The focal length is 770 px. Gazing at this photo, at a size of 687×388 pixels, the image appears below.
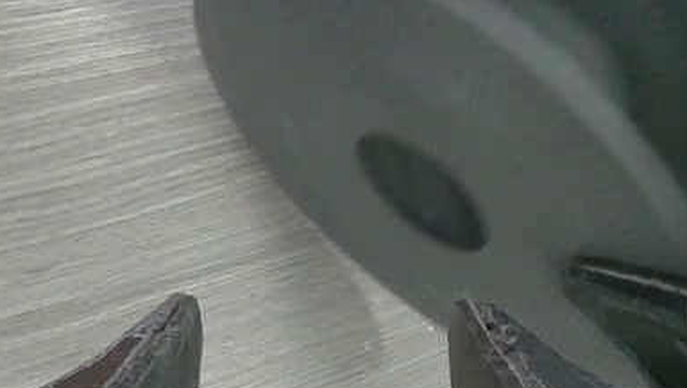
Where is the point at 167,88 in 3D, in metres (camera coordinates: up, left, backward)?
(0.046, 0.077, -0.341)

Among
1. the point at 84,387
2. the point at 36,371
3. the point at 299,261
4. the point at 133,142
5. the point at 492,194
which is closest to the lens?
the point at 84,387

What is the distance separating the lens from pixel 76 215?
31.9 centimetres

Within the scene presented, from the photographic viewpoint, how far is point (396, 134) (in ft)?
0.782

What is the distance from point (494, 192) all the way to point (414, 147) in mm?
29

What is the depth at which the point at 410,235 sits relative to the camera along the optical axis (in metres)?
0.276

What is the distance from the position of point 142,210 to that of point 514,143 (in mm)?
181

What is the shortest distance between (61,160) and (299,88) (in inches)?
4.77

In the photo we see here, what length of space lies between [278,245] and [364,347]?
63 mm

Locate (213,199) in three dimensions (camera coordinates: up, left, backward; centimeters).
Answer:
(-0.2, 5.7, -34.2)

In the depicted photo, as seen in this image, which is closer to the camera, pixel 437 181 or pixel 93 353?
pixel 437 181

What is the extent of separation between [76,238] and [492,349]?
246mm

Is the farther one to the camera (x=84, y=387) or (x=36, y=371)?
(x=36, y=371)

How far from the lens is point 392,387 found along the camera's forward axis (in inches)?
14.30

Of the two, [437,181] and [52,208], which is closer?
[437,181]

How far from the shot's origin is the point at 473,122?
0.211m

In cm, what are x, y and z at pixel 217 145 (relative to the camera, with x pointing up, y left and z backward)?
(2.1, 5.6, -34.6)

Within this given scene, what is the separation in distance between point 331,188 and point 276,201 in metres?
0.066

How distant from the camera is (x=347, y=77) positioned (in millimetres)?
234

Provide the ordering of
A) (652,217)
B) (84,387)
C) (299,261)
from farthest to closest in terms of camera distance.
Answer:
(299,261), (652,217), (84,387)

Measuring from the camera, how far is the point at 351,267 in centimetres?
36.4

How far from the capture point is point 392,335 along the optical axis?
36.7 cm

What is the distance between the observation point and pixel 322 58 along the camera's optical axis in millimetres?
236
